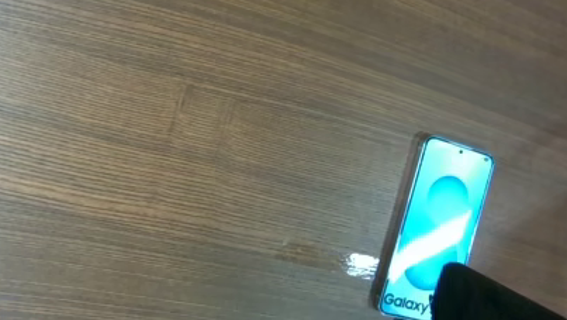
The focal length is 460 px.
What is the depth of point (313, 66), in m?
0.34
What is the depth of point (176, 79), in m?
0.31
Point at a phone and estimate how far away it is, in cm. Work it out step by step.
Position in the image: (455, 168)
Edge pixels: (410, 319), (461, 146)
Size in pixels = √((461 − 410)² + (319 − 146)²) = 180 px
Physical size ≈ 14.5 cm
Depth = focal length × physical size / size in pixels = 460 × 14.5 / 180 = 37.1 cm
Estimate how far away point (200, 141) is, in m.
0.32
